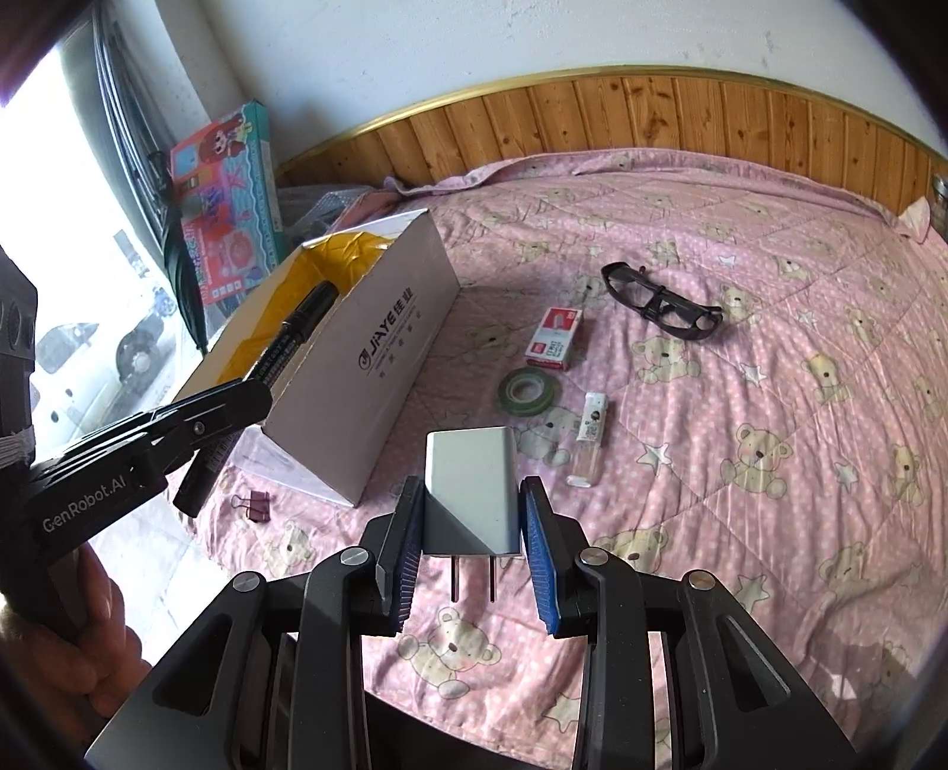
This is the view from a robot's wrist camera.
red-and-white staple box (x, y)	<554, 337>
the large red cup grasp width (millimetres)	No large red cup in view
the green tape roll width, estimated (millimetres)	51
